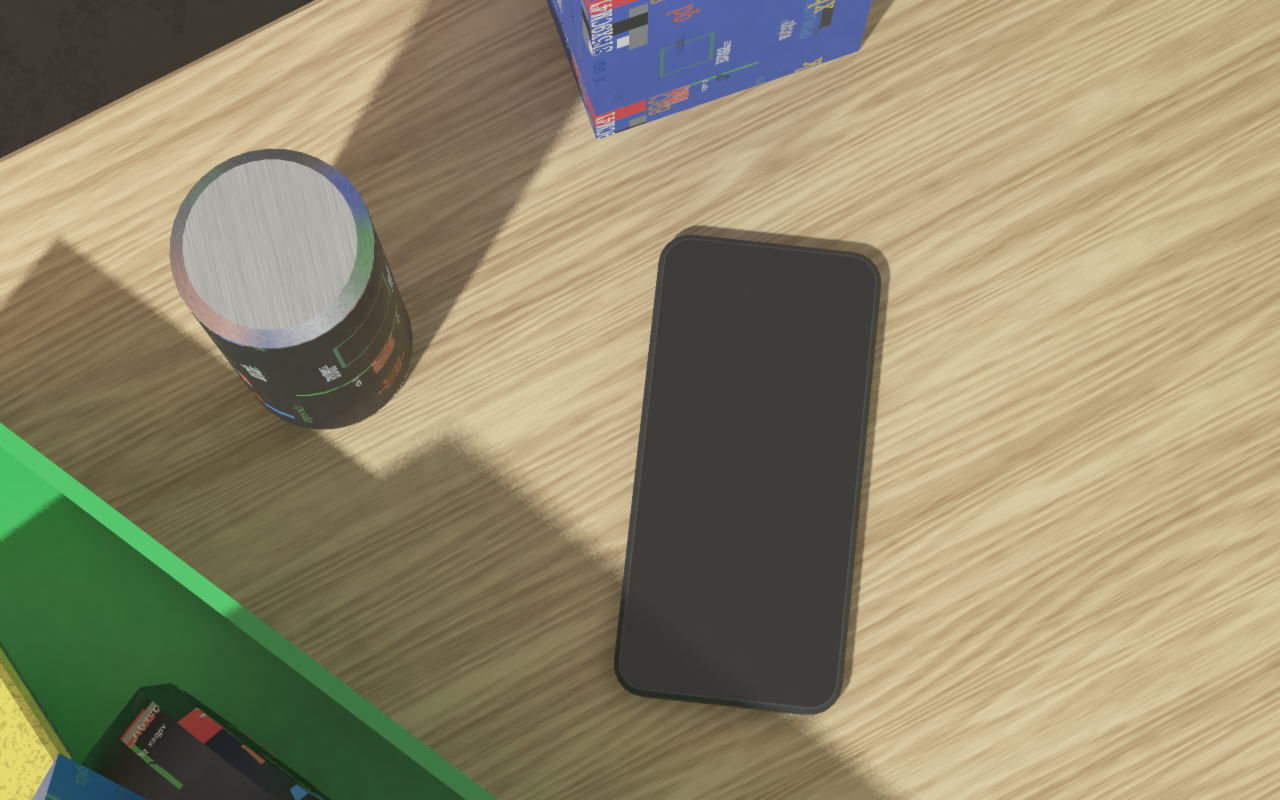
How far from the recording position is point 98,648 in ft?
2.71

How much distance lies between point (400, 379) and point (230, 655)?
9.6cm

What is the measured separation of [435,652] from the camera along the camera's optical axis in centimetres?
82.7

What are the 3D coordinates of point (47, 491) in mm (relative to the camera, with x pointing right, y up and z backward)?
(-178, -28, -833)

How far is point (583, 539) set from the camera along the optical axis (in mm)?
833

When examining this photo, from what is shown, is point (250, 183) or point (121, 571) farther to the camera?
point (121, 571)

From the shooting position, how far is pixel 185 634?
82.5cm

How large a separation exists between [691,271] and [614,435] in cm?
5.5

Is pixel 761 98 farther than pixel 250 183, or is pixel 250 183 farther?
pixel 761 98

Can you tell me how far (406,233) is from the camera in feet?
2.79

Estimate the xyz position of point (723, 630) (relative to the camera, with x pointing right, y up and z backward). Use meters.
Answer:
(0.025, -0.068, -0.820)

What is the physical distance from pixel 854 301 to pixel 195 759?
0.801 feet

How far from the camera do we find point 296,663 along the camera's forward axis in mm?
752

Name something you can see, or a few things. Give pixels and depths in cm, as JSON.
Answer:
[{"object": "can", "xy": [293, 287], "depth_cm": 71.0}]

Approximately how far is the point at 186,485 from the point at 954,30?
0.28m

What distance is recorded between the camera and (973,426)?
840 mm

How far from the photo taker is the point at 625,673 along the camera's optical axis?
0.82 metres
